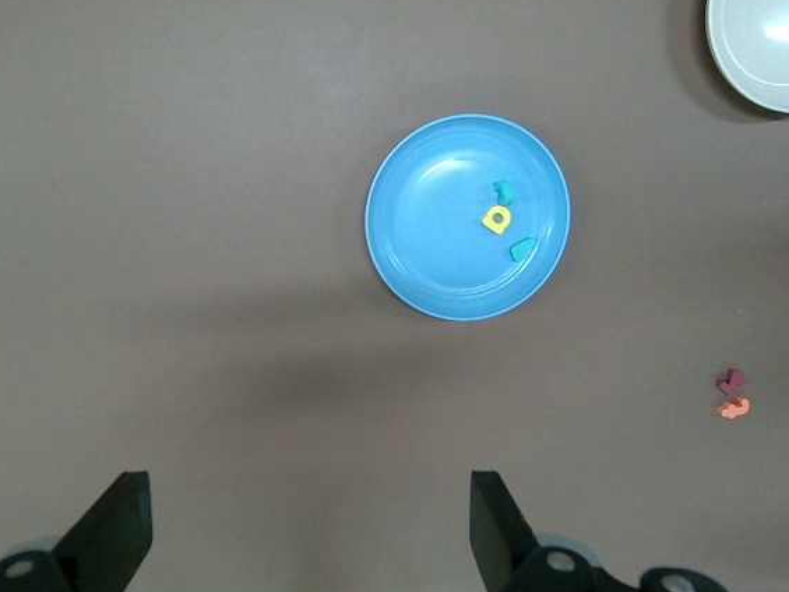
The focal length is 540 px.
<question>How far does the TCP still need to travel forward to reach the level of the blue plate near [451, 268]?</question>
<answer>Still 38 centimetres.</answer>
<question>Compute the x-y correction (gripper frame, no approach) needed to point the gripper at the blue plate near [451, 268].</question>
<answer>You'd move 11 centimetres right and 4 centimetres up.</answer>
